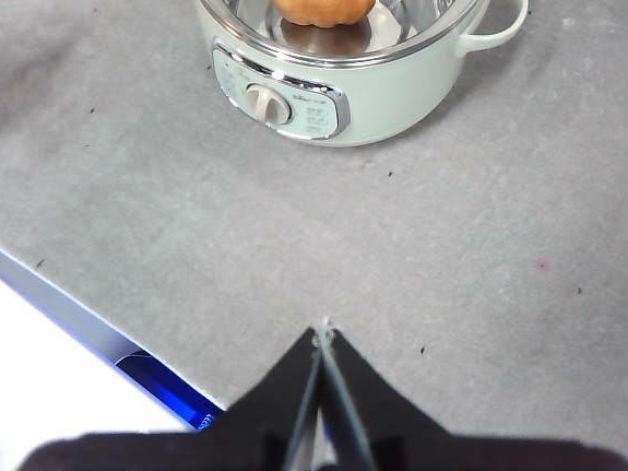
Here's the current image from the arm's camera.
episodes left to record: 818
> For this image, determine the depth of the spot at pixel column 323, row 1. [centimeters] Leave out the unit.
42.0
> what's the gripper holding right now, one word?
Nothing
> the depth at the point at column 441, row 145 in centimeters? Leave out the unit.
47.7
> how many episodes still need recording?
818 episodes
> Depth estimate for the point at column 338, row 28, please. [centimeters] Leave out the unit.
46.7
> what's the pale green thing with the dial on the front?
It's an electric cooking pot.
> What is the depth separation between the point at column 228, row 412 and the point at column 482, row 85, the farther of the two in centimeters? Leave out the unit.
41.2
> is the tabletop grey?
Yes, it's grey.
